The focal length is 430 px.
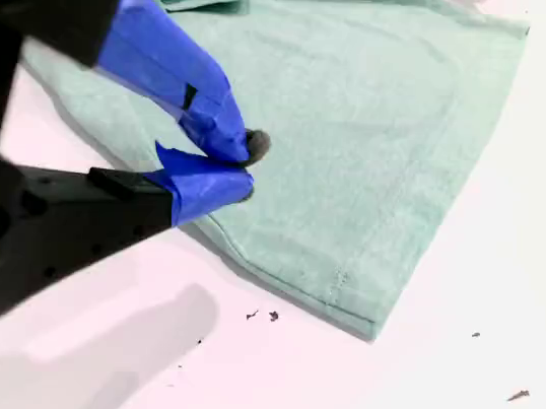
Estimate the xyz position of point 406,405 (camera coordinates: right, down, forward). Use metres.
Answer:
(0.038, 0.063, 0.129)

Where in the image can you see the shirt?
(369, 100)

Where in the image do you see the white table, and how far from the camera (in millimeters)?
(473, 376), 136 millimeters

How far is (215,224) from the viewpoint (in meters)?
0.16

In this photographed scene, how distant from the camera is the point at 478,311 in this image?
0.497ft

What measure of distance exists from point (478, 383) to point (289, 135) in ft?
0.41

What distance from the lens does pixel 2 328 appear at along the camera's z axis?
13.5cm

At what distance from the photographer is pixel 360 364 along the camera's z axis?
13.6 cm

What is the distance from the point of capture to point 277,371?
0.13m

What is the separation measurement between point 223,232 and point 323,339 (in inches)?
2.08

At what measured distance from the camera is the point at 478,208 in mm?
185

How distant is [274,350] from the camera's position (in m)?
0.14

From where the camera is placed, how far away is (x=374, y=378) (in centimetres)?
13.4

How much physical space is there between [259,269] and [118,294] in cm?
4.6

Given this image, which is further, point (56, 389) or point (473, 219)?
point (473, 219)

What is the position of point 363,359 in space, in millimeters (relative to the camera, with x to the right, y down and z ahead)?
(28, 52, 137)

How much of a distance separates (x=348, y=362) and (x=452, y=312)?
4.3cm
